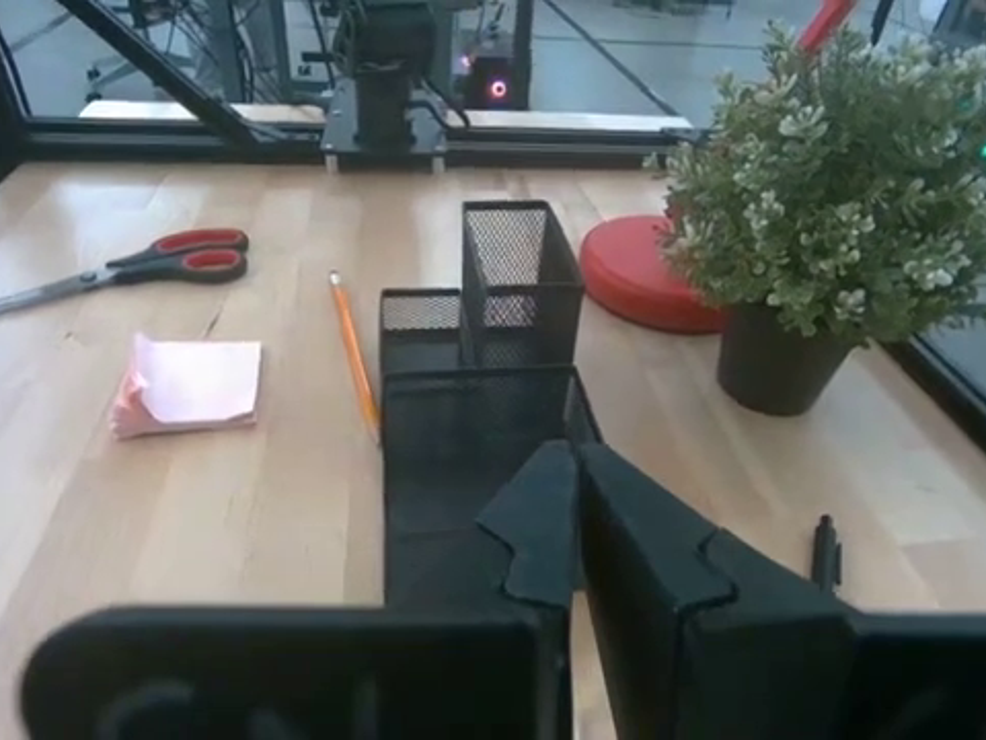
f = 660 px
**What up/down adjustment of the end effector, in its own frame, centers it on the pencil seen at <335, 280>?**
59 millimetres down.

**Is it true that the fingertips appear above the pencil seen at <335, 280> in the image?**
Nope.

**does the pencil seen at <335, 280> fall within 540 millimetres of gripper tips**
Yep.

